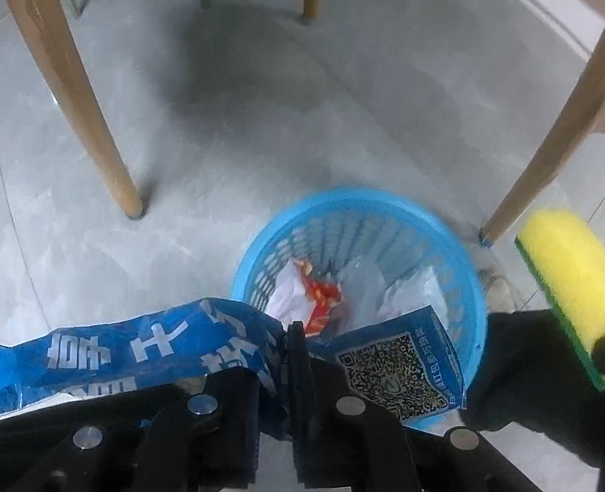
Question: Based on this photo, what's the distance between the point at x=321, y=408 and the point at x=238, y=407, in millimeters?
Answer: 20 mm

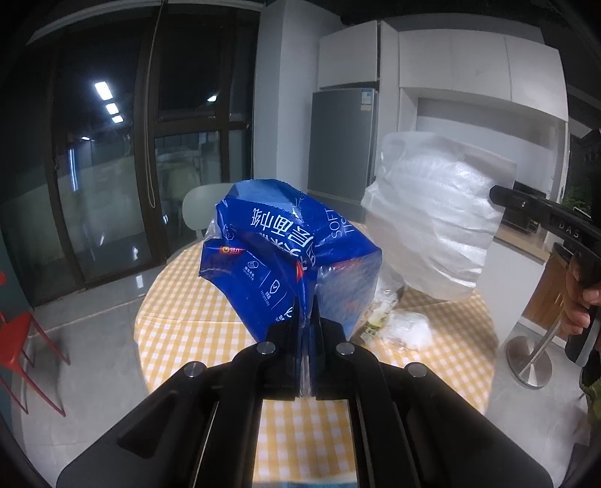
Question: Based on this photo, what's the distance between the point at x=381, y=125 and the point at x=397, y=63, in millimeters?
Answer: 519 mm

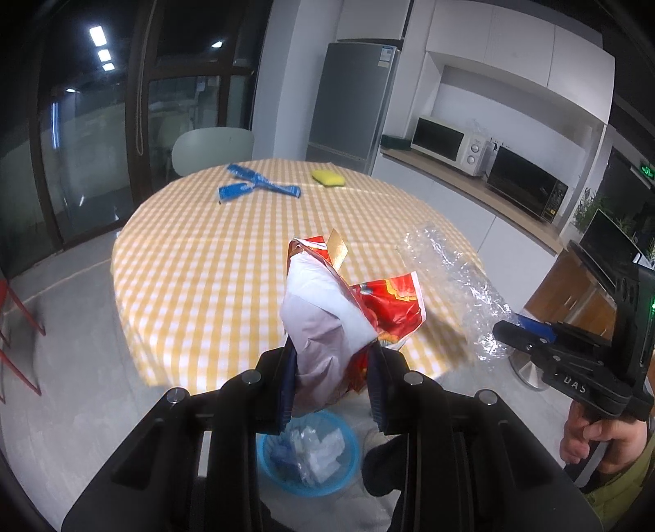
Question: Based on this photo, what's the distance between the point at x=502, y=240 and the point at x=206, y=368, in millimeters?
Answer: 1277 mm

